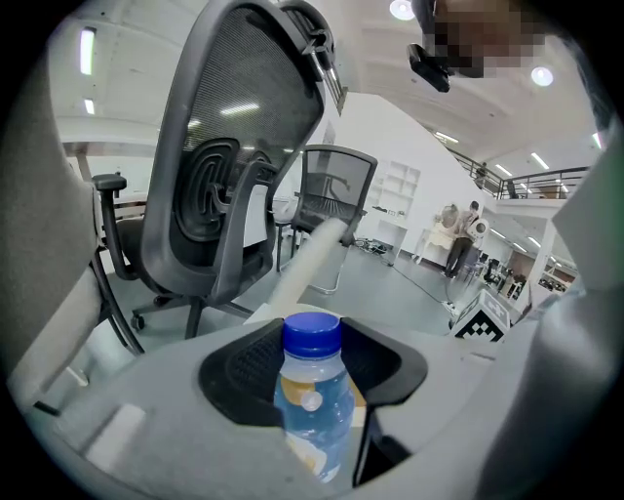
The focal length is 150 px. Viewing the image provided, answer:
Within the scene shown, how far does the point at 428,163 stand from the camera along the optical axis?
2.52 metres

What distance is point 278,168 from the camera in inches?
19.53

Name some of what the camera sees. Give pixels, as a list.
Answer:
- clear blue-capped plastic bottle (313, 430)

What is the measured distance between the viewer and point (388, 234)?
3.21m

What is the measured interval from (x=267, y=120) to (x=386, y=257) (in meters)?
2.74

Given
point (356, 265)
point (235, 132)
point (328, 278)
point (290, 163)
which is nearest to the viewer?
point (235, 132)

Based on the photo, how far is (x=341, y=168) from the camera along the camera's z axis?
0.85m

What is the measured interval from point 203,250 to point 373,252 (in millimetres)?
2627

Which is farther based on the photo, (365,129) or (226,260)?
(365,129)

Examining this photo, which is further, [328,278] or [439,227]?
[439,227]

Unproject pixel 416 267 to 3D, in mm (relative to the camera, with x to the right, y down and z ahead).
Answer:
(2014, 389, 2452)

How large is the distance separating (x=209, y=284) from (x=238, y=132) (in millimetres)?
365

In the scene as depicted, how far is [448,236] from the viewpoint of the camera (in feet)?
8.20

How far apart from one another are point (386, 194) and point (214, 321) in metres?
3.59

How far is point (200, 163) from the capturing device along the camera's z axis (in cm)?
24.2

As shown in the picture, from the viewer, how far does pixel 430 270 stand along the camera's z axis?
2.53 meters

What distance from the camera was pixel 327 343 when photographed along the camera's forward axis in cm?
8.1

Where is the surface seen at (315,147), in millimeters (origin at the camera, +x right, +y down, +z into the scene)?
(25, -623, 826)
